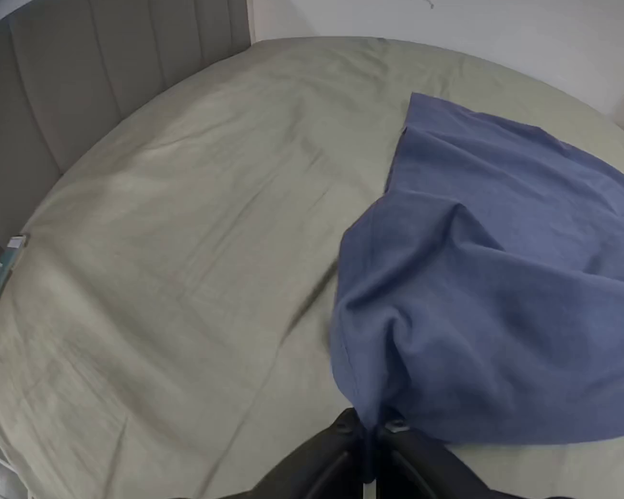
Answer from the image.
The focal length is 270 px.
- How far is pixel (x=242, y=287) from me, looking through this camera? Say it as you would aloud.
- fifteen centimetres
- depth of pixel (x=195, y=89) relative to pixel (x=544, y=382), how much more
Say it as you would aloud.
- thirty-five centimetres
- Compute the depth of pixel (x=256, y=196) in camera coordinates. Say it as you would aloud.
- twenty centimetres
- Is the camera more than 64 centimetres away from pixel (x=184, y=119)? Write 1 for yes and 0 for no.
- 0
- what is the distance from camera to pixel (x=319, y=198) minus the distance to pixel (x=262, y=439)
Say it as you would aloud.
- nine centimetres
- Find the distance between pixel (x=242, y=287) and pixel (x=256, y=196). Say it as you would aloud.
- eight centimetres
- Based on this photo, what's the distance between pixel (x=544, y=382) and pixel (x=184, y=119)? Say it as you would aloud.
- forty-six centimetres
